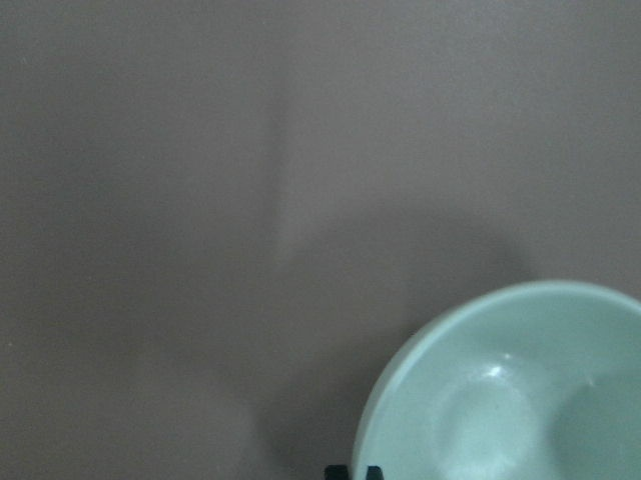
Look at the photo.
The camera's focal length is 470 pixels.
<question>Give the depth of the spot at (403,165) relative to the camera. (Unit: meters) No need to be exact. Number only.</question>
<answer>0.20</answer>
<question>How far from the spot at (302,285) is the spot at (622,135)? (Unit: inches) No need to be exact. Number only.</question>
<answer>7</answer>
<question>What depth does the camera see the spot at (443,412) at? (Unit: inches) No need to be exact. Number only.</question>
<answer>7</answer>
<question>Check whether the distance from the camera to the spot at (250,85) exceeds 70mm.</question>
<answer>Yes.</answer>
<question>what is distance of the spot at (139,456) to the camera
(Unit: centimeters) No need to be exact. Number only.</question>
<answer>17</answer>
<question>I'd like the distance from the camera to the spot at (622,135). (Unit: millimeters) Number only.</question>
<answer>217</answer>
